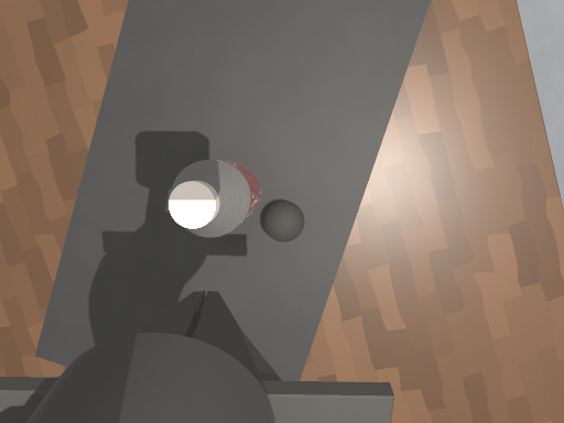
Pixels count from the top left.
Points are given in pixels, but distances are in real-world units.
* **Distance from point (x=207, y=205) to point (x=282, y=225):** 13.3 centimetres
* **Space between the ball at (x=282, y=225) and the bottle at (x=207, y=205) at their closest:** 1.0 centimetres
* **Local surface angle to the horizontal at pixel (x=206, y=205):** 0 degrees
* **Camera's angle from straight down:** 7 degrees
